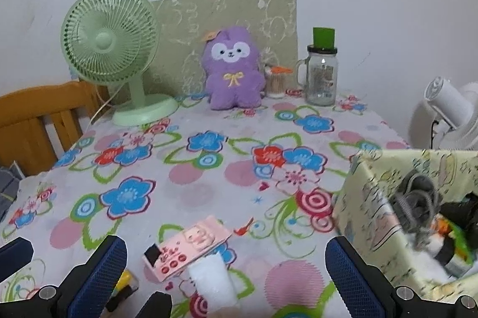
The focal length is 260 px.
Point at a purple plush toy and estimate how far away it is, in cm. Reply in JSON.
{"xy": [234, 69], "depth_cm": 55.3}
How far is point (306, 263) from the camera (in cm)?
23.7
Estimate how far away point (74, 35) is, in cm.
40.4
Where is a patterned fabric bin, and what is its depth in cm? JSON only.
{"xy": [365, 211], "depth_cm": 18.4}
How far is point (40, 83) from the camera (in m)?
0.668
